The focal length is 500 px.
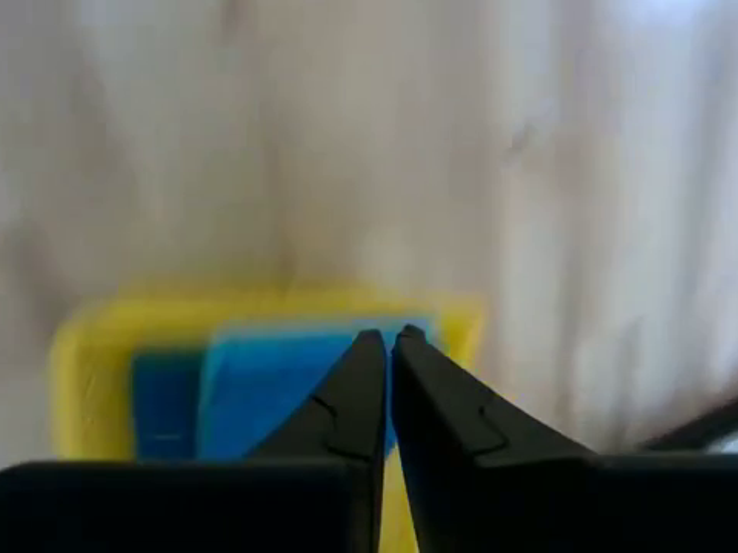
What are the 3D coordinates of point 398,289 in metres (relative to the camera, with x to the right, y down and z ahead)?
(0.013, 0.006, 0.218)

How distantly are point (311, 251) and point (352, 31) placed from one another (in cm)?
8.0

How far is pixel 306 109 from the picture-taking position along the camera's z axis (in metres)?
0.175

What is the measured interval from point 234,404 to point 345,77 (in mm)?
116

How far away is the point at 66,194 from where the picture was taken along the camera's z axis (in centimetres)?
15.5

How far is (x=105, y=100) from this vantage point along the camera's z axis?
0.149m

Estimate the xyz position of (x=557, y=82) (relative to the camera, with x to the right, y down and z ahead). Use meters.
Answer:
(0.079, -0.082, 0.211)

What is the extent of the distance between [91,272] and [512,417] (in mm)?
152

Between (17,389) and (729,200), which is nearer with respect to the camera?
(17,389)

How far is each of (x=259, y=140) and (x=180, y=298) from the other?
64 millimetres

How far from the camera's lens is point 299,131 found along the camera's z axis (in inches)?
6.95

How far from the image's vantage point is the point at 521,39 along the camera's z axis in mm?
197

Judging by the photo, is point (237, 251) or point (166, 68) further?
point (237, 251)

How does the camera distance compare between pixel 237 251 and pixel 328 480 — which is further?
pixel 237 251

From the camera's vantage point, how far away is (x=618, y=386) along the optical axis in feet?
1.008

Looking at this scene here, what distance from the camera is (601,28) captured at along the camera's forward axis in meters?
0.210

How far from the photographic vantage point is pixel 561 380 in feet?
0.931
